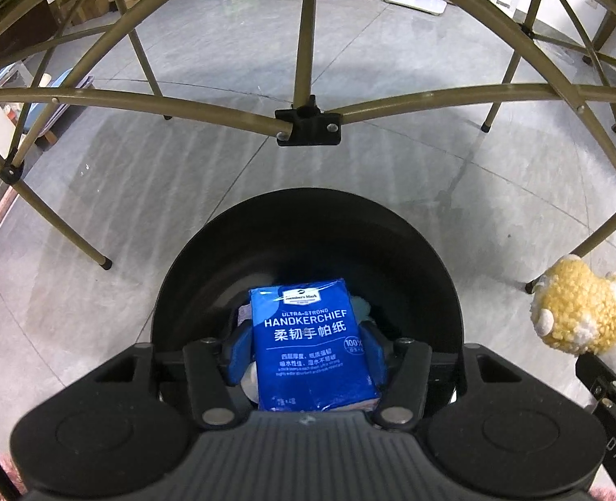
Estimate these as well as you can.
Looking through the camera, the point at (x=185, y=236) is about 0.542 m away.
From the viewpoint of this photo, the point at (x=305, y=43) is 0.229 m away.
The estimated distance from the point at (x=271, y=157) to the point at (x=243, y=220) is 0.408 m.
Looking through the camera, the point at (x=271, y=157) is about 0.615 m away.
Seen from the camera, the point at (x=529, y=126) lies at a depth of 0.671 m.
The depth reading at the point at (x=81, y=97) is 0.165 m.
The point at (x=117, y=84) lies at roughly 0.835 m from the camera.
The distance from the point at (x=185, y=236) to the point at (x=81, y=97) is 0.392 m.
